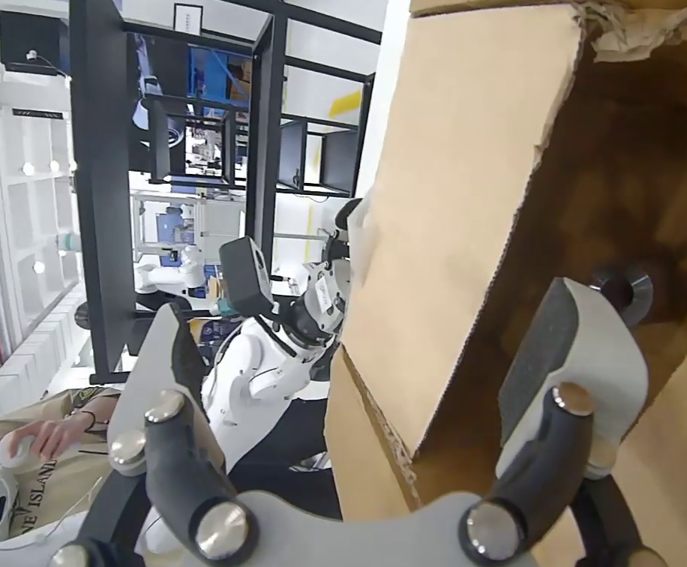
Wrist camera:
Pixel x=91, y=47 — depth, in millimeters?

~620 mm

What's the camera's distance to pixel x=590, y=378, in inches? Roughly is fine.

~3 in

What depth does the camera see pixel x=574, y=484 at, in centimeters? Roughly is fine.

~6 cm

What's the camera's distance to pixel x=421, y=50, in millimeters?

~168 mm

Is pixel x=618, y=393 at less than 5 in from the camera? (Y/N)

Y

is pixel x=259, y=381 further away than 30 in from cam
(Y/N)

N

